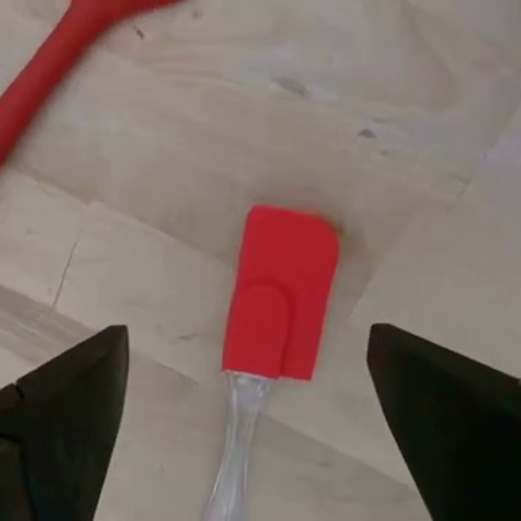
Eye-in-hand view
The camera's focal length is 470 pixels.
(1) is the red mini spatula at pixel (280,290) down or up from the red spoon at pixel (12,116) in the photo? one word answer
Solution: down
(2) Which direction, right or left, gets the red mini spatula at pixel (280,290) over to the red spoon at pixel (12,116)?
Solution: left
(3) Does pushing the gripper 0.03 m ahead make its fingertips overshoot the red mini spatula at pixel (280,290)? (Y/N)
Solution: N
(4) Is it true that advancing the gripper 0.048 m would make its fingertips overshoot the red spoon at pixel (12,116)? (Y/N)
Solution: N
